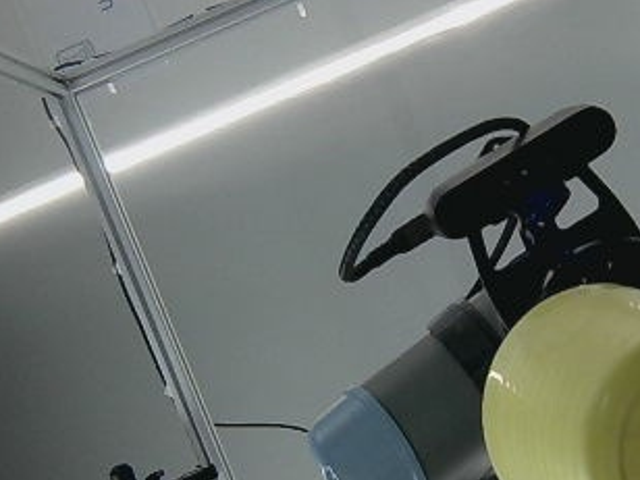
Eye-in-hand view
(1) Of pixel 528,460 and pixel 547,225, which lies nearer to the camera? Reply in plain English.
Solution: Pixel 528,460 is closer to the camera.
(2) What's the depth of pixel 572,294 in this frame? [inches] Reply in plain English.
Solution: The camera is 13 inches from pixel 572,294.
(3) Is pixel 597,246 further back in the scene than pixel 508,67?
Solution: No
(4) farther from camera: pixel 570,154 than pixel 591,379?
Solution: Yes
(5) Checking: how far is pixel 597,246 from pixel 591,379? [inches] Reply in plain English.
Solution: My estimate is 5 inches.
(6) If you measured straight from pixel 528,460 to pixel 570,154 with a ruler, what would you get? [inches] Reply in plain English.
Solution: I get 6 inches.
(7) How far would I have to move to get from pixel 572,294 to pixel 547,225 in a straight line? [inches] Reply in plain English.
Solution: Approximately 4 inches.
